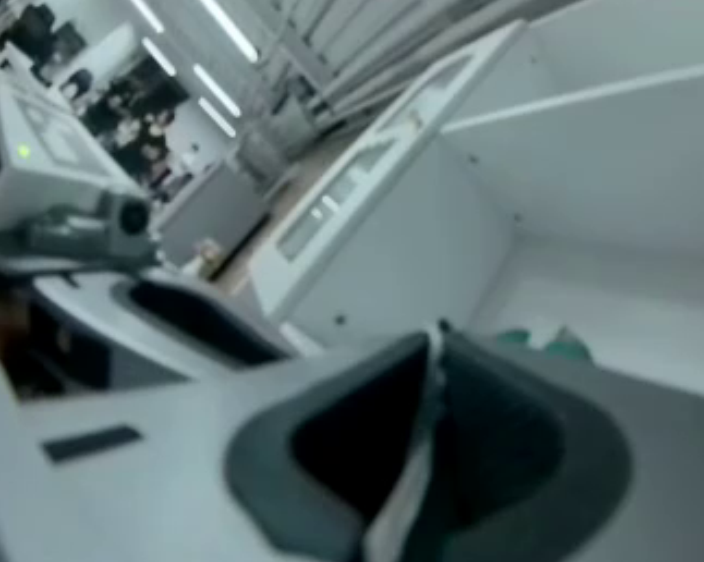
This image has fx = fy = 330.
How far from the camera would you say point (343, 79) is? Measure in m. I'd say 2.173 m.
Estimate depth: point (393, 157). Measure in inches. That's 16.1 in.
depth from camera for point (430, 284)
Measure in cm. 45.4 cm or so.
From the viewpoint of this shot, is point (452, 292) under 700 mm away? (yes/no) yes
